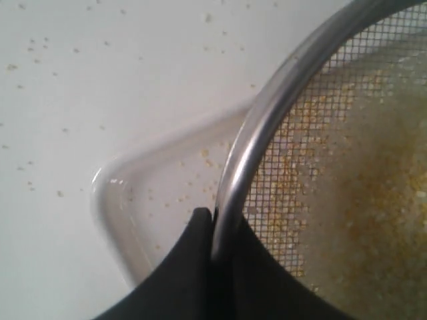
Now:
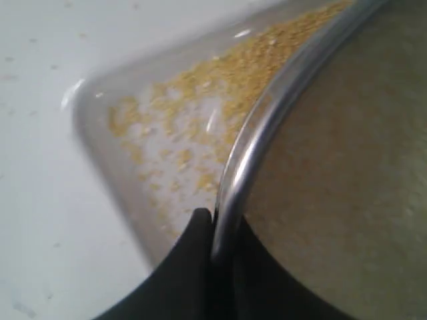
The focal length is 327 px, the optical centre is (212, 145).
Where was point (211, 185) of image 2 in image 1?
hidden
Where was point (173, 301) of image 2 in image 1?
on the gripper
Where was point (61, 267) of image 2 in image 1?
out of view
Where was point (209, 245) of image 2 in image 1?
on the gripper
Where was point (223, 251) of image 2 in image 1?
on the gripper
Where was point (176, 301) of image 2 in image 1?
on the gripper
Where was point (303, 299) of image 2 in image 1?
on the gripper
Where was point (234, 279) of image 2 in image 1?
on the gripper
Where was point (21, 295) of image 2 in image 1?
out of view
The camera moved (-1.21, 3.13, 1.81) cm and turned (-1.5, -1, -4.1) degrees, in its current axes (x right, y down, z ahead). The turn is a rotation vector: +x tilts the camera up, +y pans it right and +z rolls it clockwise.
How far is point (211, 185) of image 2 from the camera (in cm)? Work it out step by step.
Same point in image 1: hidden, so can't triangulate
Estimated depth ≈ 18.0 cm
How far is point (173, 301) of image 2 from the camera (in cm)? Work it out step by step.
Same point in image 1: it moves with the camera, so can't triangulate
Estimated depth ≈ 6.4 cm
